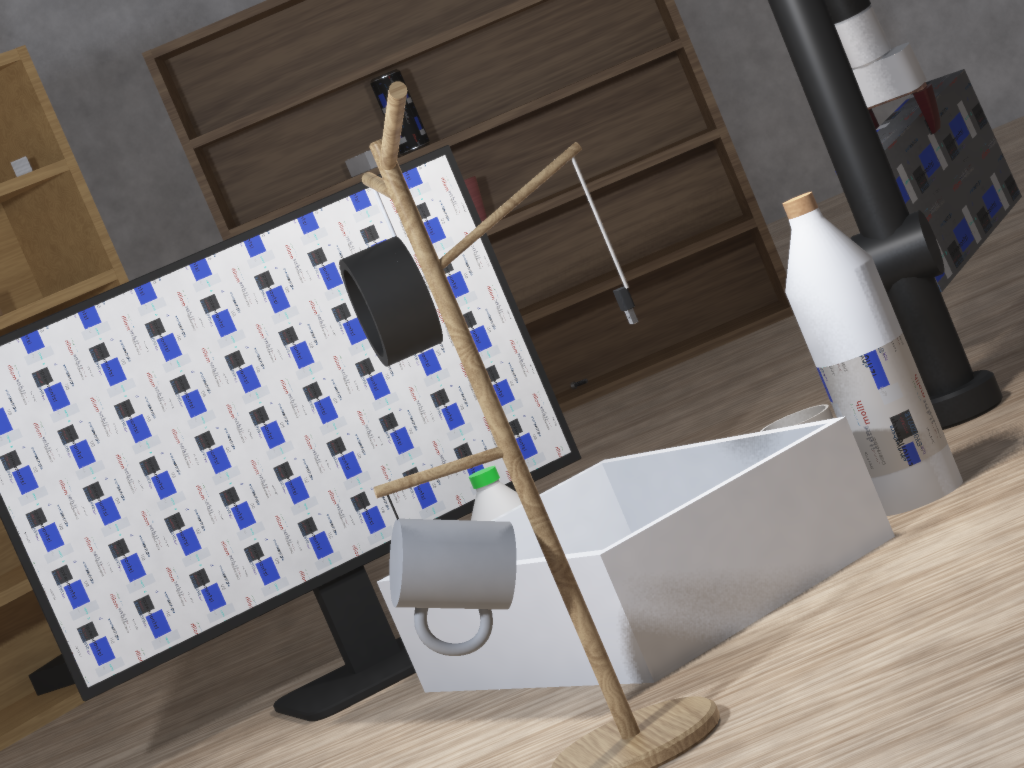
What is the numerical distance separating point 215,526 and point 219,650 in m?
0.663

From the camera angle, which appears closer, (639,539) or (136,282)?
(639,539)

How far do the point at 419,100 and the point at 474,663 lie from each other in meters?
1.973

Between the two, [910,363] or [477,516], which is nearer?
[910,363]

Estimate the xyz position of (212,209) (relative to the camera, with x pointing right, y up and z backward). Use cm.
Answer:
(-48.3, 28.1, -407.1)

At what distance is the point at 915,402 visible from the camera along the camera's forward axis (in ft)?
7.795

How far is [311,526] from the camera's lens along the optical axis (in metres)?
2.645

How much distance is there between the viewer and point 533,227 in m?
4.238

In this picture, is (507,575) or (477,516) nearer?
(507,575)

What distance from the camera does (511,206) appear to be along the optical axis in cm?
192.8

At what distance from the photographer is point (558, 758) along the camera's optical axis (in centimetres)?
198.2

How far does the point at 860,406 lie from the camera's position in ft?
7.787

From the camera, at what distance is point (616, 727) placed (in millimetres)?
2000

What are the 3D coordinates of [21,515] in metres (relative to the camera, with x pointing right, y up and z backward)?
(-0.493, -0.132, -2.537)

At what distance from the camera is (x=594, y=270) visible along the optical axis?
424.8 cm

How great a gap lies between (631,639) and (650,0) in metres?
2.229

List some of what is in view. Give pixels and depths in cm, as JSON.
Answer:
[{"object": "monitor", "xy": [253, 440], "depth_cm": 262.6}, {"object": "USB stick", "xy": [626, 303], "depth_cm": 195.1}]

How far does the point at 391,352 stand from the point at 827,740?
1.525 feet
